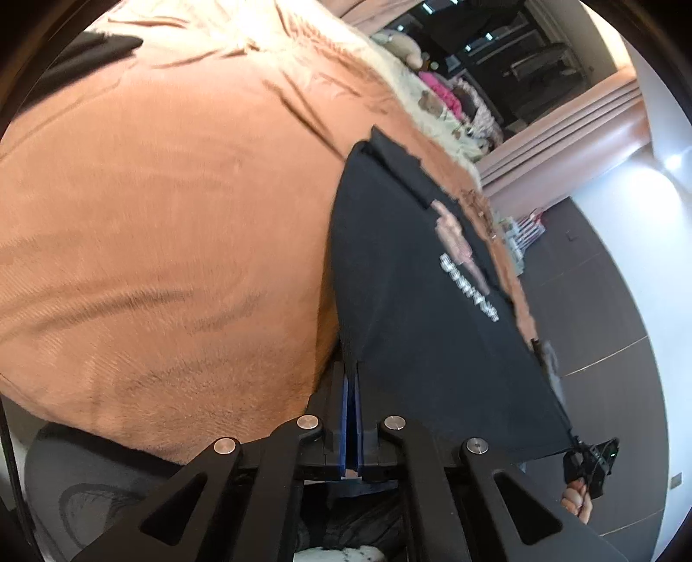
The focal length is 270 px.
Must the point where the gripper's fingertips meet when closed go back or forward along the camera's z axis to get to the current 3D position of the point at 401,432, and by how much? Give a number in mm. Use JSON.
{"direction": "back", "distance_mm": 59}

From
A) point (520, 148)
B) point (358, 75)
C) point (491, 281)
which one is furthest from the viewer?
point (520, 148)

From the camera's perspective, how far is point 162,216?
122 millimetres

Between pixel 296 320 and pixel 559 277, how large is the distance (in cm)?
199.9

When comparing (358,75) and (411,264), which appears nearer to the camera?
(411,264)

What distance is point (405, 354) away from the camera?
0.704 ft

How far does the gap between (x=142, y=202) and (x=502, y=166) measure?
6.351 ft

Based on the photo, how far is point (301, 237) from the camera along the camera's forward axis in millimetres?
197

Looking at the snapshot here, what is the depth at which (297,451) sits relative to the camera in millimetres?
63

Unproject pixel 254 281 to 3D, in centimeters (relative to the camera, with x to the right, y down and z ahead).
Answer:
(-5.6, -0.9, 15.2)

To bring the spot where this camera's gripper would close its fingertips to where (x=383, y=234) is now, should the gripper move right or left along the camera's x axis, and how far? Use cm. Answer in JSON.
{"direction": "right", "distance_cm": 3.8}

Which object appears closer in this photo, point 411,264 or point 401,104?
point 411,264

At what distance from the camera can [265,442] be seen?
65 mm

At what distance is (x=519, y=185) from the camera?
1503 mm

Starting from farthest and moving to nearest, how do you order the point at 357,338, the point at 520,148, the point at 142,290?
the point at 520,148 > the point at 357,338 > the point at 142,290

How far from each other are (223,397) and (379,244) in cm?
20.2

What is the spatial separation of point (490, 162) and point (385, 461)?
190.6 centimetres

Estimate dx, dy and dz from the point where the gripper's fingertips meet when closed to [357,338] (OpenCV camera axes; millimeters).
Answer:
(6, -7, 47)

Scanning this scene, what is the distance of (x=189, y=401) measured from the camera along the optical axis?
101 mm

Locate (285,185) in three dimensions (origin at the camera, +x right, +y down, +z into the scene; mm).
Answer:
(-55, -96, 212)

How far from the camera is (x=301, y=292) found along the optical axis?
0.573 ft

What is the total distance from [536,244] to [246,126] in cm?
215.5

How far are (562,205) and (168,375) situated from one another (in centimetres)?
248.6

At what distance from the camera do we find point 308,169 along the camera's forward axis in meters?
0.250

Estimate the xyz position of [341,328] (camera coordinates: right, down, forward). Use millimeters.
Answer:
(-5, 20, 169)

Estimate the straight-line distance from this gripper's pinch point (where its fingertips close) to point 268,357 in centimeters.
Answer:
4.4

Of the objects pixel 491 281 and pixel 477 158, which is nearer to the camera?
pixel 491 281
